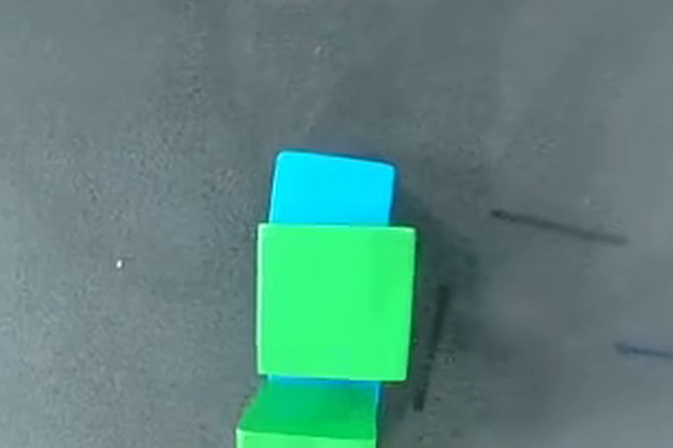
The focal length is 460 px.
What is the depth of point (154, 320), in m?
0.154
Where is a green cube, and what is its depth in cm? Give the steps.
Pixel: (333, 283)
Opposite edges: (259, 301), (412, 304)
Size in the image = √((412 − 259)² + (304 − 301)²) = 153 px
Real size ≈ 2.8 cm
Distance from the camera = focal length × real size ÷ size in the image = 460 × 2.8 ÷ 153 = 8.4 cm
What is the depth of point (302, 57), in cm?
13.4
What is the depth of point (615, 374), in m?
0.140
